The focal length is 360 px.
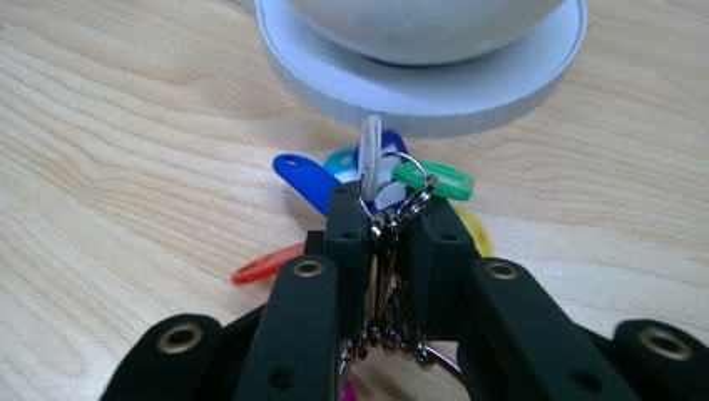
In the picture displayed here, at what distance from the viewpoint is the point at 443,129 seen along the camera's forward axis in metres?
0.159

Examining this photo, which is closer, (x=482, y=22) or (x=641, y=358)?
(x=641, y=358)

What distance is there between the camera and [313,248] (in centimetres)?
8.8

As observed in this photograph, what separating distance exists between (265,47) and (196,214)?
0.321 feet

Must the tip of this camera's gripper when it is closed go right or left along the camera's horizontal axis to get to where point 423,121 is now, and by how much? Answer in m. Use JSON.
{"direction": "right", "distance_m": 0.021}

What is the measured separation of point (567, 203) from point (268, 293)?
0.405ft

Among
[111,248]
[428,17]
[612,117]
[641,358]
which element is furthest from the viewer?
[612,117]

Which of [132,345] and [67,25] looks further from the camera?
[67,25]

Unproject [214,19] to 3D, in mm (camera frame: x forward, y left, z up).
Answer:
(208, 80, 105)

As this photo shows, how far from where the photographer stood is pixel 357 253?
7.8 centimetres

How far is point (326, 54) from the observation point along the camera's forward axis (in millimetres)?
172

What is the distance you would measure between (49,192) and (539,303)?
192 mm

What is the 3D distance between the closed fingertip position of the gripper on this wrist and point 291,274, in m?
0.048

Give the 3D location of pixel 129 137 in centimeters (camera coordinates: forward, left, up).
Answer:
(17.0, 10.6, 2.9)

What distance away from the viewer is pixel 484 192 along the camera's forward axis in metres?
0.151

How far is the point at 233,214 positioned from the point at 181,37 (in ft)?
0.392

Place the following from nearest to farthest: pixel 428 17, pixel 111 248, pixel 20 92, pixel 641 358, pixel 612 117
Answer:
pixel 641 358, pixel 428 17, pixel 111 248, pixel 612 117, pixel 20 92

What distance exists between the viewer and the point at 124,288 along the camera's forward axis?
137mm

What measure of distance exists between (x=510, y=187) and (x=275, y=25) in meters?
0.136

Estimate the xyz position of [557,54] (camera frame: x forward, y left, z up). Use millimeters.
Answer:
(166, -94, 67)

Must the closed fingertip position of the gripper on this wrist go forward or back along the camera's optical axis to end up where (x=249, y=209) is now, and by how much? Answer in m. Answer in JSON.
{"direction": "forward", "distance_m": 0.038}

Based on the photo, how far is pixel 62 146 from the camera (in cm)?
16.9

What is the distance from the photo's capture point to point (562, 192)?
0.149m

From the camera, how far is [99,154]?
0.166 metres

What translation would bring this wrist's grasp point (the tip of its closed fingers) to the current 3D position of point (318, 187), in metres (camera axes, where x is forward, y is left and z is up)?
(0.009, 0.021, 0.011)

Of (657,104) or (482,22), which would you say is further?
(657,104)

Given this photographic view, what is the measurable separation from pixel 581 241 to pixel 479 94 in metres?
0.072
